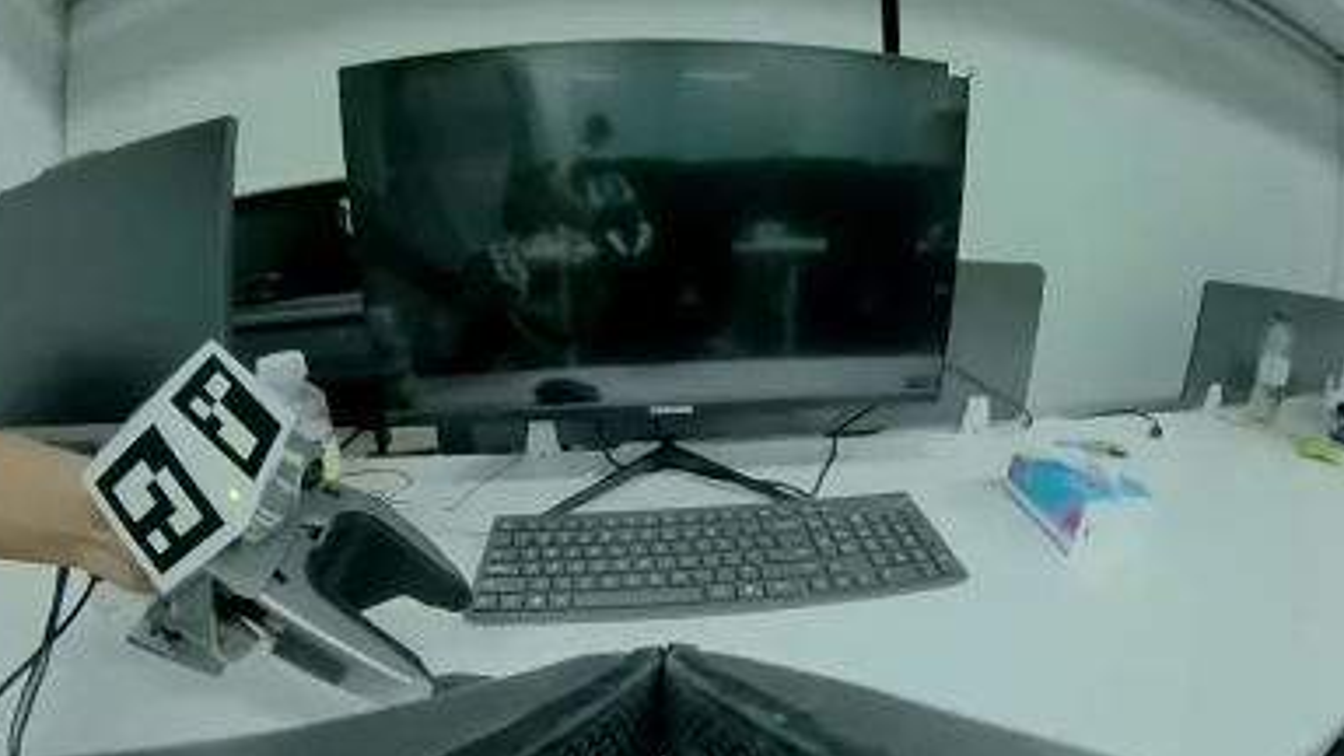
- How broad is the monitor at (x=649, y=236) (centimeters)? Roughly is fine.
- 35 centimeters
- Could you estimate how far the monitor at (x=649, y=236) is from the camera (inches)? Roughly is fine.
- 19 inches
